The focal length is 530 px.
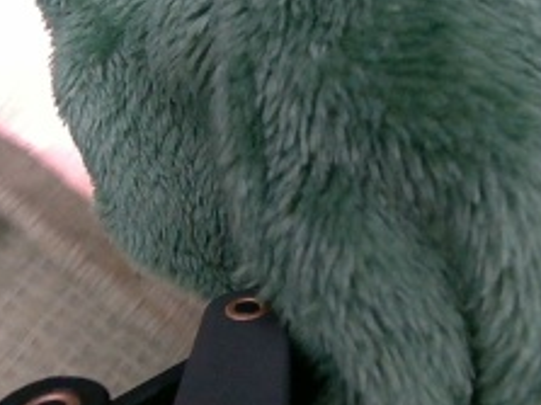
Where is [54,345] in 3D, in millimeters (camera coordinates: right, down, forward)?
(-112, 76, 302)

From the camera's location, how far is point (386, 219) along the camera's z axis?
0.07 meters

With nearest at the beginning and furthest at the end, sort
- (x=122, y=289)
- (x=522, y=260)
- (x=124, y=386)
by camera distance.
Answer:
(x=522, y=260) < (x=122, y=289) < (x=124, y=386)

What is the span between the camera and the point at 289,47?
0.07 meters

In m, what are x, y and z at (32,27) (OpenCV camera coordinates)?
(-0.154, -0.116, 0.374)

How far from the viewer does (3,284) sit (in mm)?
319

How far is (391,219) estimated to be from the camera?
0.221 feet

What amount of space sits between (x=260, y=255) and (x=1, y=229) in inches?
11.60

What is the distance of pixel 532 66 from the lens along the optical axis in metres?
0.06

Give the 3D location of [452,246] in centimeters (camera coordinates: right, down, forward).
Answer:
(2.3, 0.6, 6.5)

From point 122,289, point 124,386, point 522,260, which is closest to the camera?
point 522,260

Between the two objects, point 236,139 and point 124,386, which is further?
point 124,386

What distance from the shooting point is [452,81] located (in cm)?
6.4

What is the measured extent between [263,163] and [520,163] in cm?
3.5

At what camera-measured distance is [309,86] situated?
7.0 centimetres

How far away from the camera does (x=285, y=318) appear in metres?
0.07

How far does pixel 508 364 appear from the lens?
6.2 centimetres

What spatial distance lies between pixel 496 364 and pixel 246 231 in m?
0.04

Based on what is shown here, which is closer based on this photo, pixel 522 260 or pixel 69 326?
pixel 522 260

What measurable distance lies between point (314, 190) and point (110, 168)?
0.04 metres

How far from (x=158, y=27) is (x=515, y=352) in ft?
0.23

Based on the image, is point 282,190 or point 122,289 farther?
point 122,289

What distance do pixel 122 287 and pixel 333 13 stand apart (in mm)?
136
